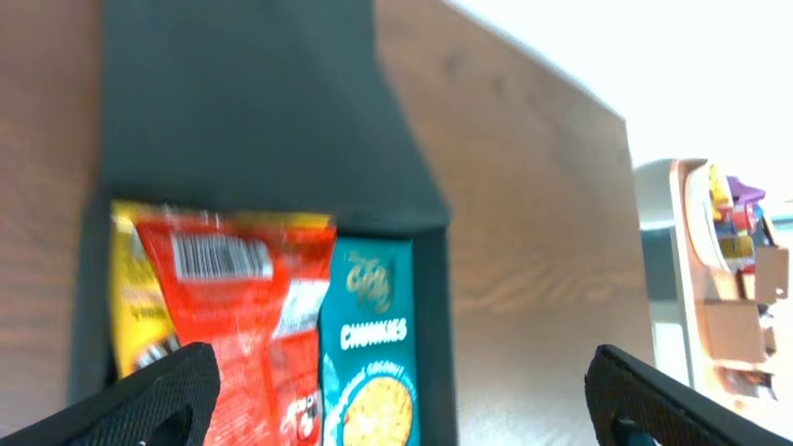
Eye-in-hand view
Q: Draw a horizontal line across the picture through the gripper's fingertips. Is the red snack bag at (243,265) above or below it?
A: above
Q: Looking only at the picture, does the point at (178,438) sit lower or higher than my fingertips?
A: lower
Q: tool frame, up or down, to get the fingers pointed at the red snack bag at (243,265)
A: down
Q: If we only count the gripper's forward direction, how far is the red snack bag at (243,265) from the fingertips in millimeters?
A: 93
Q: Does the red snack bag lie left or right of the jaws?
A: left
